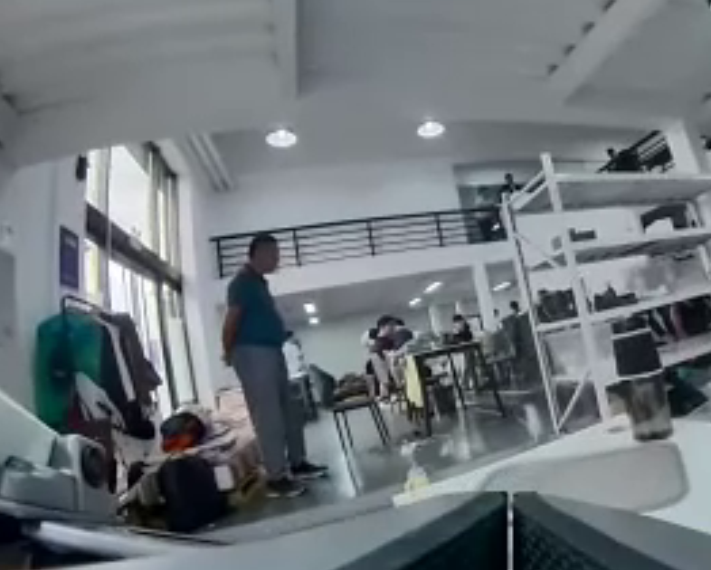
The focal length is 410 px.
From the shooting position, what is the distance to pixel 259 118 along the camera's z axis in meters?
2.589

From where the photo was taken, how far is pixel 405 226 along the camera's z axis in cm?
547.6

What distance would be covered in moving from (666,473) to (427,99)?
273.6 centimetres

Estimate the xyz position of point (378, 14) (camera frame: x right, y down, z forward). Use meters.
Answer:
(0.038, -1.545, 2.179)

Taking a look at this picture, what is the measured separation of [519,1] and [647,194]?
1.675 meters

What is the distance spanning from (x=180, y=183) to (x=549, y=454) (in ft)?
24.032

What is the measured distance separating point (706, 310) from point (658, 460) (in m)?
3.287

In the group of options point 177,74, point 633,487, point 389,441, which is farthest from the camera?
point 389,441

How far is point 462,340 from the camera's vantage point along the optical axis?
3.605 meters

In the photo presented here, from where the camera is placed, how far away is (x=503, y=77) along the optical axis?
274.8 cm

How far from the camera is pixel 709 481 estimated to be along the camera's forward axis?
0.388m

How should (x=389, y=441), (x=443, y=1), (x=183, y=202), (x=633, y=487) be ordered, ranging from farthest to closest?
(x=183, y=202)
(x=389, y=441)
(x=443, y=1)
(x=633, y=487)

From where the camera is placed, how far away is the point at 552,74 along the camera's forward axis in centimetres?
268.7

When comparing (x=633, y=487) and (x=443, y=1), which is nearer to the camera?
(x=633, y=487)

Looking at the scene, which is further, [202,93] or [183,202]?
[183,202]

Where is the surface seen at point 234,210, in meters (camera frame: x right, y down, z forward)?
(-1.794, -1.075, 6.305)

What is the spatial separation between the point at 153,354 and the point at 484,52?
16.924 ft

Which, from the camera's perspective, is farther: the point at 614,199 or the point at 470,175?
the point at 470,175

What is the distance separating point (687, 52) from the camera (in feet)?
7.293

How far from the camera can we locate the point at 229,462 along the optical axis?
8.648 feet

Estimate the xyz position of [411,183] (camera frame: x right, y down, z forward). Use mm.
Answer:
(731, -1432, 5709)

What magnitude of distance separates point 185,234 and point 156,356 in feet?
7.009

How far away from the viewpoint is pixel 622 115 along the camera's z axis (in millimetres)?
2812
